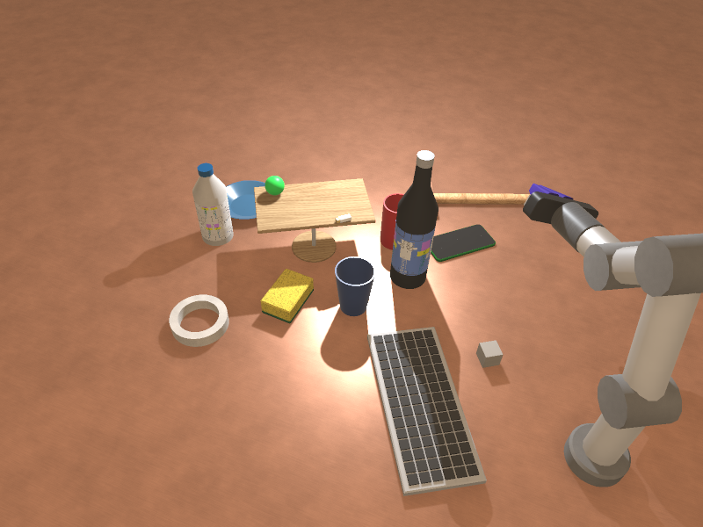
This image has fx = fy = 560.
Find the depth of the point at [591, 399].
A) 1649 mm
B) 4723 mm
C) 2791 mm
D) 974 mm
D
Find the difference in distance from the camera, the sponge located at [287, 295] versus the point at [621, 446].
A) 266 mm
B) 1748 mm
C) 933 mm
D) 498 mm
A
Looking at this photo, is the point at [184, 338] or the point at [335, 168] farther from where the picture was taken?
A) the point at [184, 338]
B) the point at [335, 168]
B
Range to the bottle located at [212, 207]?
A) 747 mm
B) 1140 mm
B
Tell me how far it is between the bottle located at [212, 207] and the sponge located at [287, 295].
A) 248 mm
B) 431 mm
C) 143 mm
A
